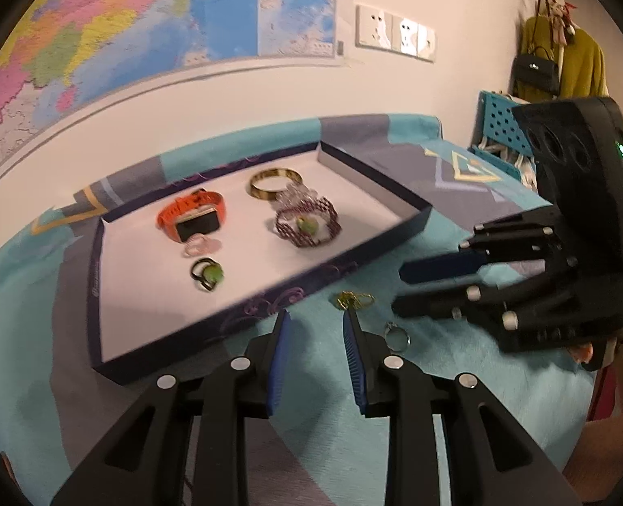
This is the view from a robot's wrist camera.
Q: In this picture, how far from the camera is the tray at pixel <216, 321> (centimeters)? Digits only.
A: 13.3
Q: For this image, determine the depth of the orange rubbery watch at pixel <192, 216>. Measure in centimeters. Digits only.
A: 20.1
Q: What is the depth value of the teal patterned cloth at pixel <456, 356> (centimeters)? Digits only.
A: 13.9
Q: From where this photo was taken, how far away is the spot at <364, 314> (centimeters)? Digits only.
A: 16.6
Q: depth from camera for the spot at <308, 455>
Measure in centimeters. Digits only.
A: 10.0
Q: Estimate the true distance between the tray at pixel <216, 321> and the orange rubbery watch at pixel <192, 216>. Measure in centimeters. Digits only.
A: 11.1
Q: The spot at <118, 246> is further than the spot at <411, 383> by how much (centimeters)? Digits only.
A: 14.1
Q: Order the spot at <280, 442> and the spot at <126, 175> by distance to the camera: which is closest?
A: spot at <280, 442>
